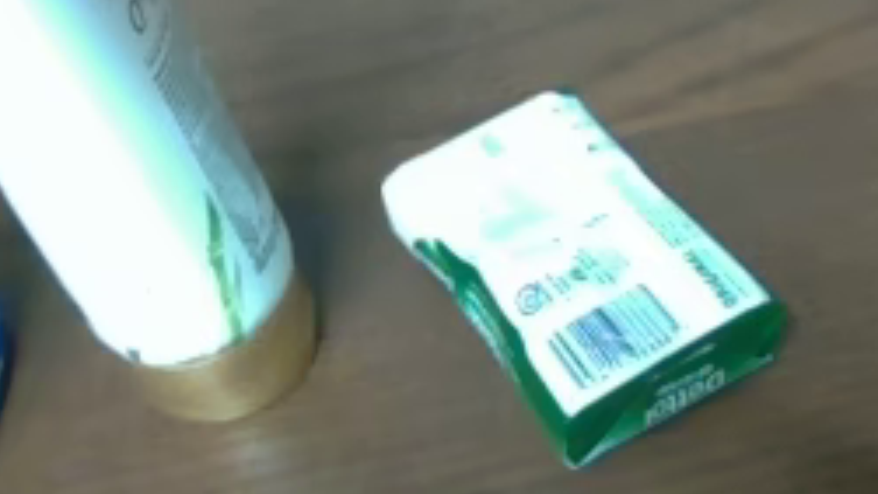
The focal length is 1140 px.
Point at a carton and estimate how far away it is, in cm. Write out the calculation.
Location: (578, 282)
Opposite edges: (484, 340), (671, 200)
Span in pixels = √((671 − 484)² + (340 − 200)²) = 234 px
Physical span ≈ 5.2 cm
Distance from the camera = focal length × physical span / span in pixels = 1140 × 5.2 / 234 = 25.3 cm
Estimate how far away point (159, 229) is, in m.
0.224
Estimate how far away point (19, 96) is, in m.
0.194
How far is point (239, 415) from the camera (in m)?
0.267
